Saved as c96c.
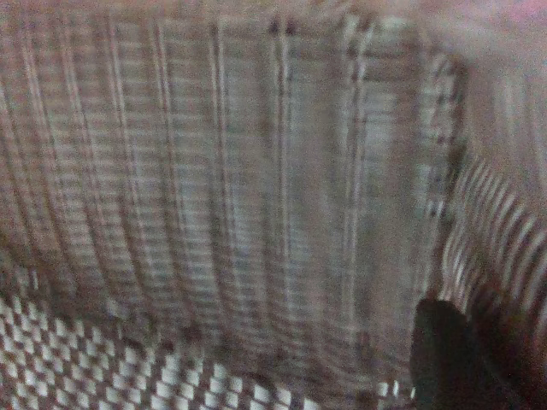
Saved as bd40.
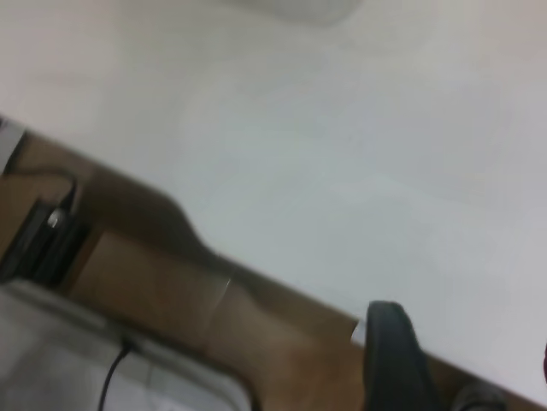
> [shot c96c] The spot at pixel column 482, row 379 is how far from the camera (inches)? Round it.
4 in.
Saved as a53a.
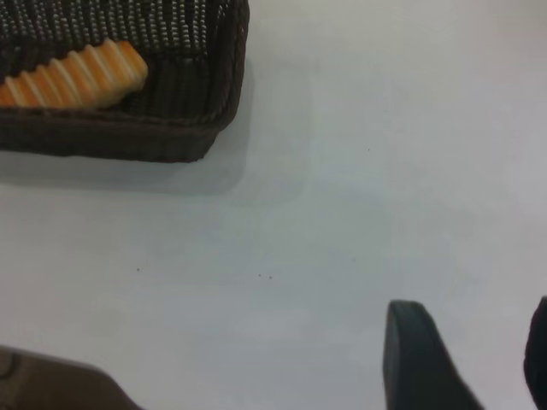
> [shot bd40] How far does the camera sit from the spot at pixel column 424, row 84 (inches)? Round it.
16 in.
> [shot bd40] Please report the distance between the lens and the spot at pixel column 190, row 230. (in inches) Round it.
16 in.
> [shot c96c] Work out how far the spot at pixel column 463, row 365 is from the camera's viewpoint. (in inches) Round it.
4 in.
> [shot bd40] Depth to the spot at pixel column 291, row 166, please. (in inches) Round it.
16 in.
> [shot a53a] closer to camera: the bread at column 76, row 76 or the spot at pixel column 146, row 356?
The spot at pixel column 146, row 356.
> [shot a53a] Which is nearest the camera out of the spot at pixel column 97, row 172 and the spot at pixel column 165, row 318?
The spot at pixel column 165, row 318.
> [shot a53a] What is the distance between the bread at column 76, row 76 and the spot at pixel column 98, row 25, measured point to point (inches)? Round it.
4 in.
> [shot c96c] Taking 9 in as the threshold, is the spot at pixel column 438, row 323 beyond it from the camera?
No.
